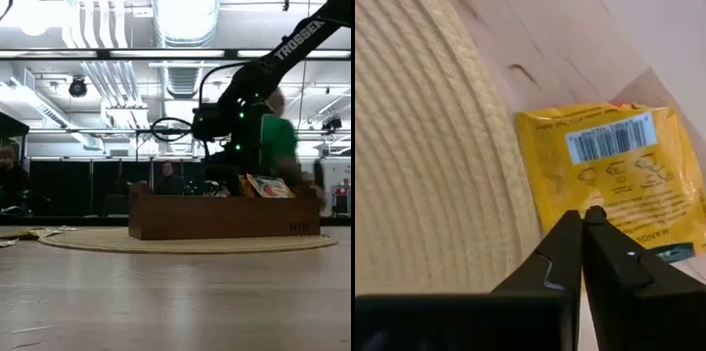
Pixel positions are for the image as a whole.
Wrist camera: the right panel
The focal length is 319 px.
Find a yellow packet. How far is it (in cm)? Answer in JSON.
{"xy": [637, 167], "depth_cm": 12.3}
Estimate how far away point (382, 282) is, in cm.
13.2
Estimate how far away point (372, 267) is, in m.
0.129
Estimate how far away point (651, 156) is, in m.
0.123
